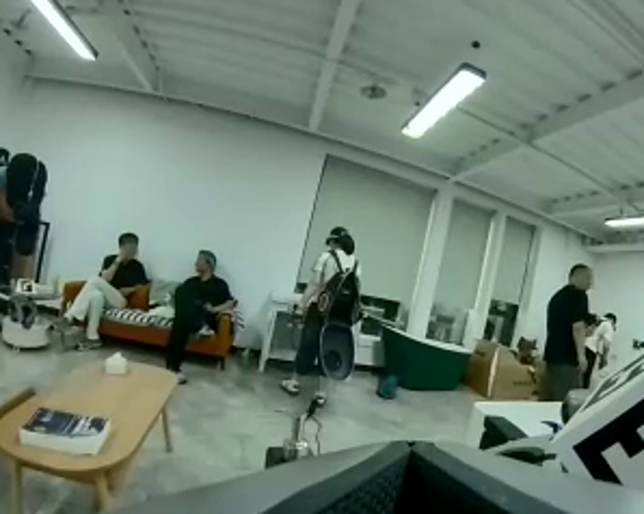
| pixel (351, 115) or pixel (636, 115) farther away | pixel (351, 115) |
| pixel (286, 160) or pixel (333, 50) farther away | pixel (286, 160) |
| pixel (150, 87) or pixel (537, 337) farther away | pixel (537, 337) |
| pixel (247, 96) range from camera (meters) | 3.49 |
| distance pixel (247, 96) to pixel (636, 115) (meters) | 3.68 |
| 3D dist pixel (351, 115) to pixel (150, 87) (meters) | 2.16 |
